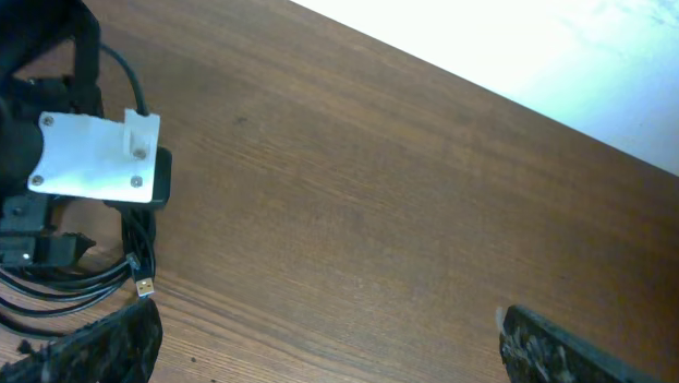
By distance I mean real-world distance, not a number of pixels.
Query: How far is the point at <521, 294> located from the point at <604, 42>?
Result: 31.0 centimetres.
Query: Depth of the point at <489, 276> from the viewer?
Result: 42.6 centimetres.
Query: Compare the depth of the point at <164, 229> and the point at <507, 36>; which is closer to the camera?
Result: The point at <164, 229>.
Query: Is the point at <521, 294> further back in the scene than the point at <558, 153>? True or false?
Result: False.
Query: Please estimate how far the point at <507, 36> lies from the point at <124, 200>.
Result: 45.4 centimetres.
